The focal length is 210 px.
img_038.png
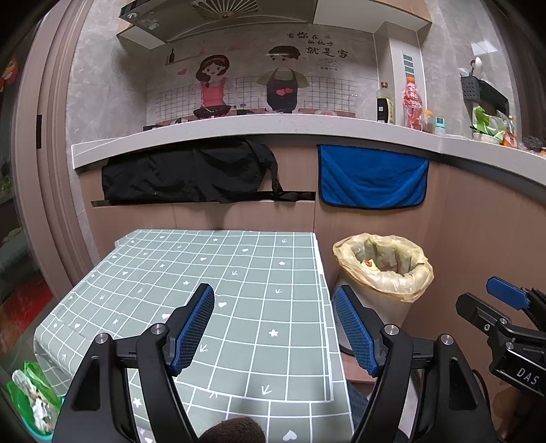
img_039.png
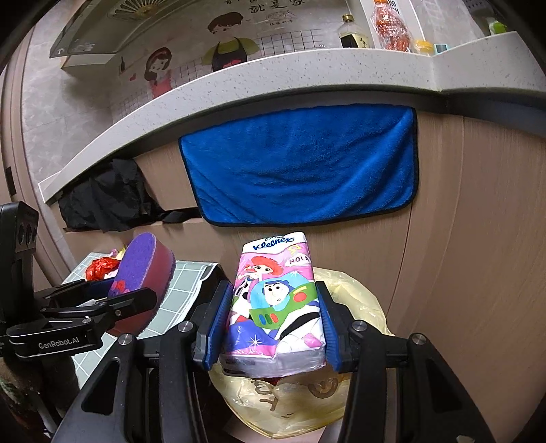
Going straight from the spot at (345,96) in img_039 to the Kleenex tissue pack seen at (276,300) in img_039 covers 10.5 inches.
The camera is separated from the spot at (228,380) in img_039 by 7.5 inches.
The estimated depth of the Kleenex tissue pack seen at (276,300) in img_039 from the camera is 4.0 inches.
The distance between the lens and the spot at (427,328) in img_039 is 10.7 inches.
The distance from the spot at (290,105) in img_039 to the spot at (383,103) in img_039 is 5.1 inches.
